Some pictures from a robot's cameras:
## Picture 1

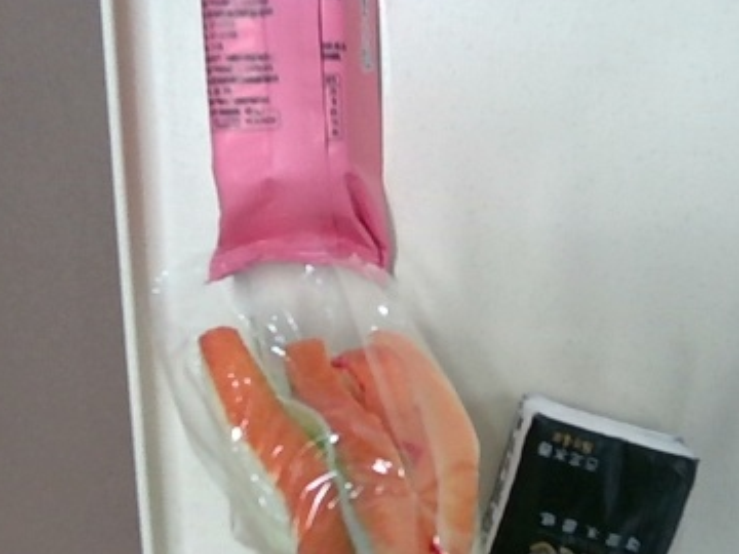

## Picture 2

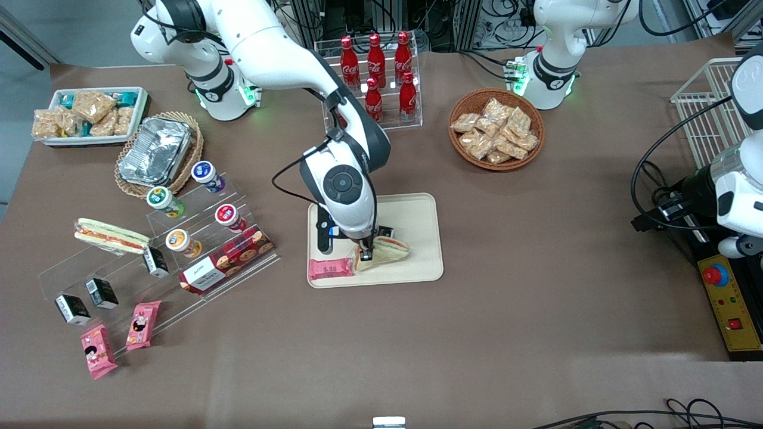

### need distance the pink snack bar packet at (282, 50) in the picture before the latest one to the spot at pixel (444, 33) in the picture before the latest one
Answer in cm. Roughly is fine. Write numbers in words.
Six centimetres.

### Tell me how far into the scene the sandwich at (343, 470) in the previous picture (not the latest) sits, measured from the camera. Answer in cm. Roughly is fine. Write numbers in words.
Thirteen centimetres.

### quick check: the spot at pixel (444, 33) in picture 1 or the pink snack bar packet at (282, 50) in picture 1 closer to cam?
The pink snack bar packet at (282, 50) in picture 1.

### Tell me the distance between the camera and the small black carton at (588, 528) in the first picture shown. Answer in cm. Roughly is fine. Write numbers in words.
Twenty-two centimetres.

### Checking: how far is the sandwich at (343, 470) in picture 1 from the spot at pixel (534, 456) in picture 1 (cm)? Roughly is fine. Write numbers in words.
Eleven centimetres.

